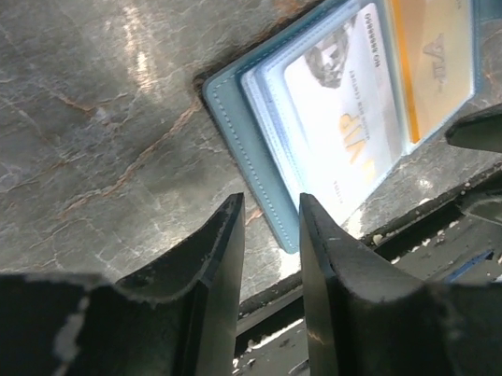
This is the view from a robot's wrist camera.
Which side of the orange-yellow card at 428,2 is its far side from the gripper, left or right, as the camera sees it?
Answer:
right
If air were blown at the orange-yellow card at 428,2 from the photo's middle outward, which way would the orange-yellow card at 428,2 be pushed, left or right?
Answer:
right
